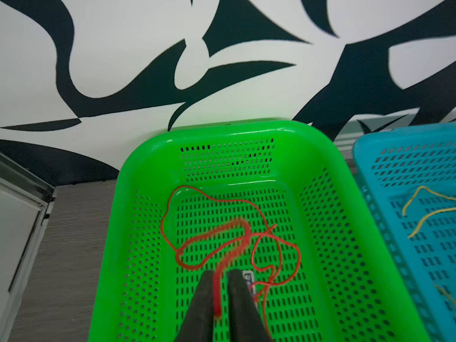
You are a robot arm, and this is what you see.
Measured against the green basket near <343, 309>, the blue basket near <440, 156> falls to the right in the image.
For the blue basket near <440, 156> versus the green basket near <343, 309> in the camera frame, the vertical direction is up.
